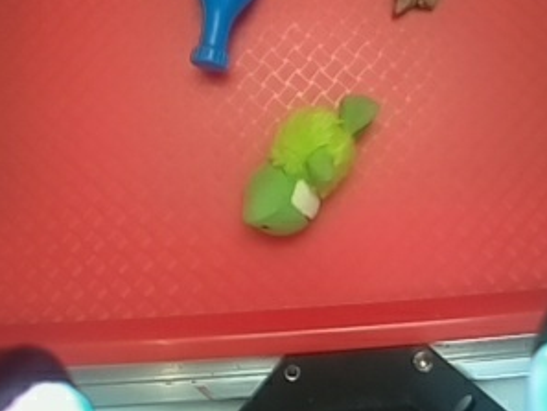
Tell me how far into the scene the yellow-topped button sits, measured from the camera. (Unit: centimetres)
The camera can't see the yellow-topped button from here.
What's the z-distance of the fuzzy green toy from the camera, in centimetres?
26.2 cm
i need the depth for the surface at (x=266, y=352)
(Unit: centimetres)
28.3 cm
